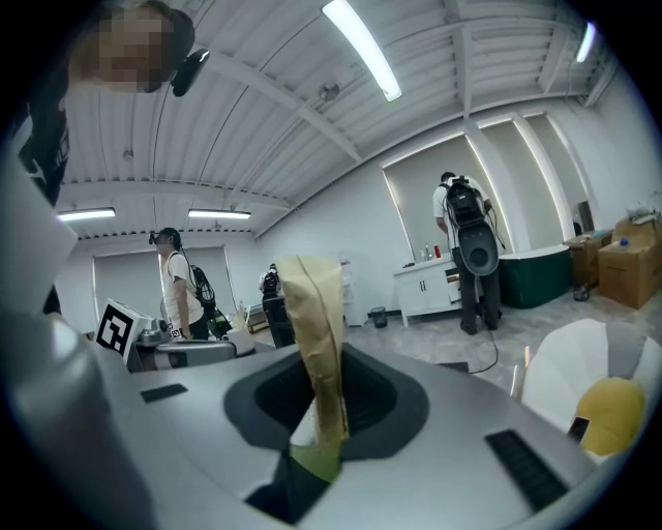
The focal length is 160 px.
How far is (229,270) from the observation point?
3909 millimetres

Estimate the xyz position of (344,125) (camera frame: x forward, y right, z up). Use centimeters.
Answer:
(183.6, 19.3, 206.0)

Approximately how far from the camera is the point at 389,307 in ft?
8.784

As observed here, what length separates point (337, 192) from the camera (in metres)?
3.058

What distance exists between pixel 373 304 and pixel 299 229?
244.9 cm

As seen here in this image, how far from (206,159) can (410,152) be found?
3264 millimetres

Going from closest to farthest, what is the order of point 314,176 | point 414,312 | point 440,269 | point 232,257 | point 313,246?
point 440,269 < point 414,312 < point 314,176 < point 313,246 < point 232,257

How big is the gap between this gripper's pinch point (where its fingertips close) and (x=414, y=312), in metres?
2.232

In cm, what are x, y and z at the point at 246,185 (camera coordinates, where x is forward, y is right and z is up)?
(252.8, -160.2, 149.9)

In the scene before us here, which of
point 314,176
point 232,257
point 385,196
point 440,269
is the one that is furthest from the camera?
point 232,257

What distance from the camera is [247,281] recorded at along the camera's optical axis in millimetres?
4255

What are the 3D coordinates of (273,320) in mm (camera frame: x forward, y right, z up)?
(372, -149, -141)

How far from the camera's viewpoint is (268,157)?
206.5 cm

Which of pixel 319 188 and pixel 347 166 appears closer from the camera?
pixel 347 166

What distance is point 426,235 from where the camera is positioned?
229.6 cm

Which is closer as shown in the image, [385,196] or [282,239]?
[385,196]

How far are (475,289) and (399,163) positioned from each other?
2.393 metres

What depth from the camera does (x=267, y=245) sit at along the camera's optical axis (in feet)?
14.793

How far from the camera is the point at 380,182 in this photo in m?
2.574

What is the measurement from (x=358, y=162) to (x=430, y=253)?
6.609ft

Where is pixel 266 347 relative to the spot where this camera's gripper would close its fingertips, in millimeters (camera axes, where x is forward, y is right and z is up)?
(476, -268, -292)

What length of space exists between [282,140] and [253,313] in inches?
156.18

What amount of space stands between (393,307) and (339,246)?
157.2cm

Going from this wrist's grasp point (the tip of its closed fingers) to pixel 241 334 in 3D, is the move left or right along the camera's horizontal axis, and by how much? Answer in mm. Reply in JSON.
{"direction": "left", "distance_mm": 327}

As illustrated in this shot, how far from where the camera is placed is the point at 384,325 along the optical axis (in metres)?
2.266

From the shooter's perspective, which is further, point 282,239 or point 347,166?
point 282,239

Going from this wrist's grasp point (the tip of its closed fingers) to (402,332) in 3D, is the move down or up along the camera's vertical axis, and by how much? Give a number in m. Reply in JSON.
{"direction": "down", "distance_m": 0.848}
